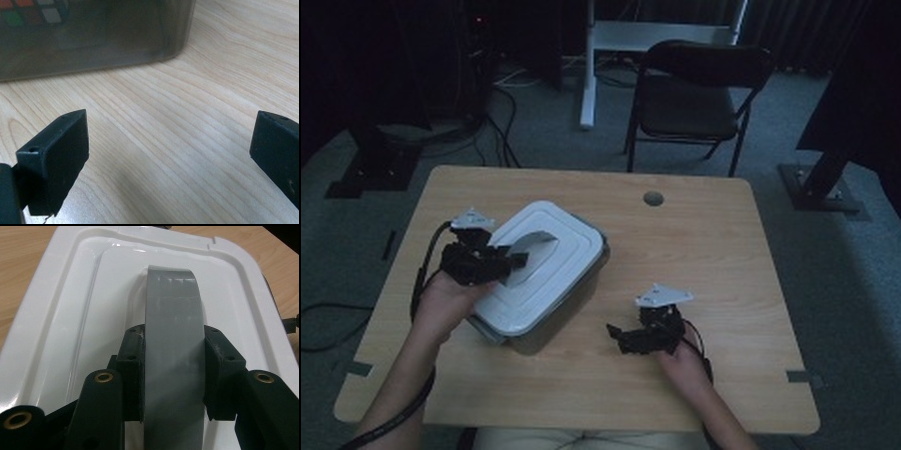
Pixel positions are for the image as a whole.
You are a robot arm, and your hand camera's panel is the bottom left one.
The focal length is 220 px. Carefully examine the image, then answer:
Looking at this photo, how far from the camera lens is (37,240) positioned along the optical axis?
0.355m

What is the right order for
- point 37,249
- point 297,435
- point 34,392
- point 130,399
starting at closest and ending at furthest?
1. point 297,435
2. point 130,399
3. point 34,392
4. point 37,249

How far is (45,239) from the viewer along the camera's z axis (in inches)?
14.18

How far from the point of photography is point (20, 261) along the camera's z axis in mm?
325

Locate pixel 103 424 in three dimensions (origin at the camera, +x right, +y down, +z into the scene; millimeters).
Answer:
(-11, 21, 53)

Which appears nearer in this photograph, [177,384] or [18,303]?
[177,384]

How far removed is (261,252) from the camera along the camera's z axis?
0.457m

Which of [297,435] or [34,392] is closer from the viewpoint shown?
[297,435]

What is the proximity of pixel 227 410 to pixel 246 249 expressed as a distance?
1.531ft

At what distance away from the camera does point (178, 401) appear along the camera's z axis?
0.083 meters

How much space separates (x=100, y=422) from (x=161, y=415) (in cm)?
3.5

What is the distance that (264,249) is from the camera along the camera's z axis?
465 mm

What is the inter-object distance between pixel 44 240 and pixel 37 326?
1.032ft

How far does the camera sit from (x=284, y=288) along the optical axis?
40.8 cm

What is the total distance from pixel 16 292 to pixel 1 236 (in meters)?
0.125

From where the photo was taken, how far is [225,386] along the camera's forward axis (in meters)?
0.075

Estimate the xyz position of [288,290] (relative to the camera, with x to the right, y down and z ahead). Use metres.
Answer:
(0.264, -0.090, 0.407)
